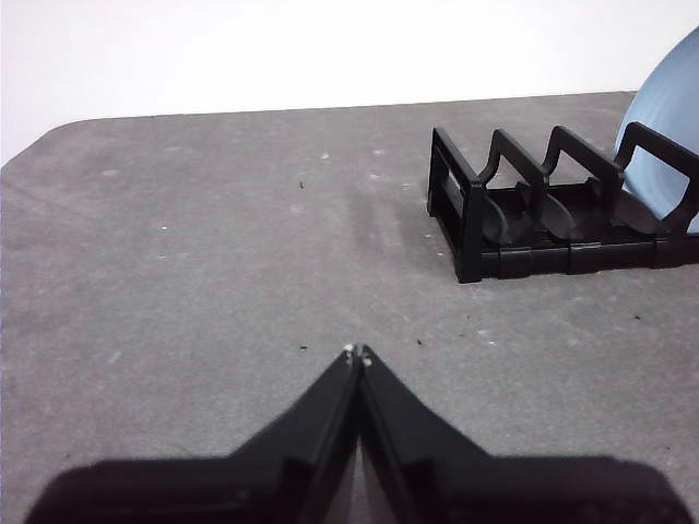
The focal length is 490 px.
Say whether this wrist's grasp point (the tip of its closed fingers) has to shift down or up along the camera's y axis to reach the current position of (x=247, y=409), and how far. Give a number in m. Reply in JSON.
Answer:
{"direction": "down", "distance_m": 0.052}

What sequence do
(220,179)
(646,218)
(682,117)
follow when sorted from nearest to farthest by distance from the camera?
(646,218)
(682,117)
(220,179)

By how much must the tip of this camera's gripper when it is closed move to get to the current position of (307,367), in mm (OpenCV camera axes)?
(-30, 35, 160)

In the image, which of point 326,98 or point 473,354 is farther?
point 326,98

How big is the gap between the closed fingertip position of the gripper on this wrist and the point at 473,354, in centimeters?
18.4

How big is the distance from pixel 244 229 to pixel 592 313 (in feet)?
0.93

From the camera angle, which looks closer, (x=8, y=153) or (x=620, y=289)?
(x=620, y=289)

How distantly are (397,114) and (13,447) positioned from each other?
0.60m

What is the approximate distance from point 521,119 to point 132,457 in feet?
2.06

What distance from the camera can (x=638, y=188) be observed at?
43.9cm

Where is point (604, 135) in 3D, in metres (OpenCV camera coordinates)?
(0.307, -0.159, 0.623)

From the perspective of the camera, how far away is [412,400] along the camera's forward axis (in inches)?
3.87

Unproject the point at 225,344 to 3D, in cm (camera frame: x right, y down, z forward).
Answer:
(-8.3, 5.1, 31.0)

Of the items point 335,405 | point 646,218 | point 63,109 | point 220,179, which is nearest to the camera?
point 335,405

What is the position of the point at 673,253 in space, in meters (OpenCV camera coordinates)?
(0.234, -0.007, 0.370)

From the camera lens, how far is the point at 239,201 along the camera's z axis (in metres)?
0.48

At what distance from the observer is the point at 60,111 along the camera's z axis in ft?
2.37

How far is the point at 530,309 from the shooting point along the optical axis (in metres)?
0.34

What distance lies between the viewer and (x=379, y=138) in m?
0.63

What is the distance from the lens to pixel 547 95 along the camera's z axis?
2.601 ft

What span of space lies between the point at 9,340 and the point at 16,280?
0.250 feet

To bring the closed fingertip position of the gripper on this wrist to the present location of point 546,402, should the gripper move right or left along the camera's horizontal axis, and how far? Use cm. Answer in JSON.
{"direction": "right", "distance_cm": 10.2}

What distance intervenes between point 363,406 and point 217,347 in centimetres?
21.9

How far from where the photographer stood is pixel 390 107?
749mm

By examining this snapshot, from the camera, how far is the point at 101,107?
0.73 meters

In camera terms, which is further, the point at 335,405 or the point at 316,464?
the point at 335,405

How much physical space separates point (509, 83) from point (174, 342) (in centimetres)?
67.0
